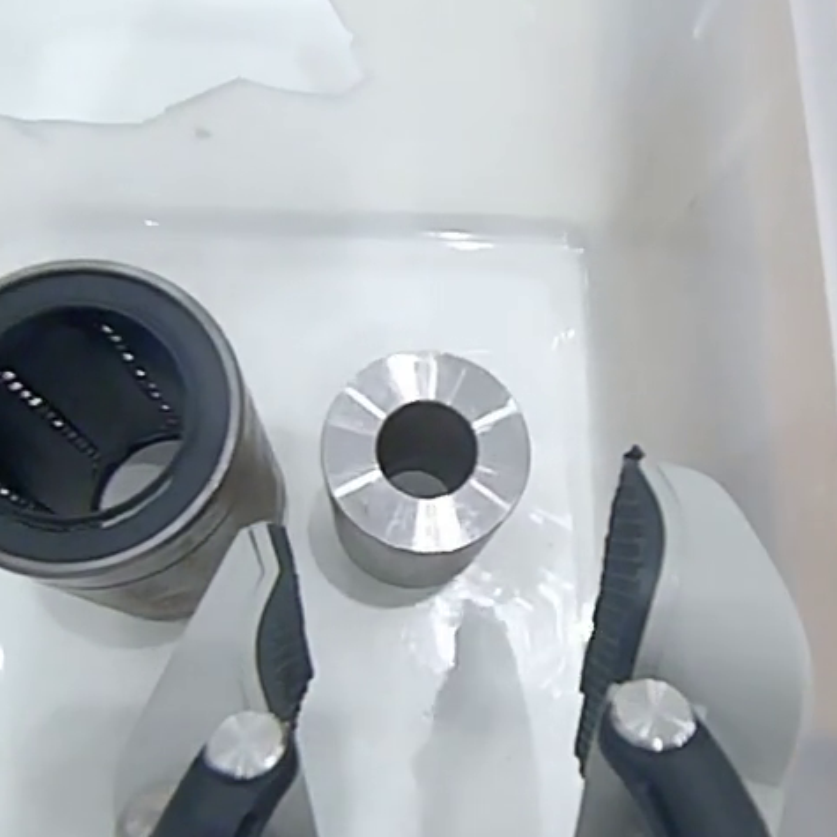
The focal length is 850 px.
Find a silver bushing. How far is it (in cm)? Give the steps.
Pixel: (425, 466)
Edge pixels: (343, 387), (493, 537)
Span in the image = √((493 − 343)² + (537 − 387)²) = 212 px
True span ≈ 3.9 cm
Depth = focal length × true span / span in the image = 850 × 3.9 / 212 = 15.6 cm
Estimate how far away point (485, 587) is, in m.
0.203
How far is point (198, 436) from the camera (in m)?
0.130
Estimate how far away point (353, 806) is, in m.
0.190
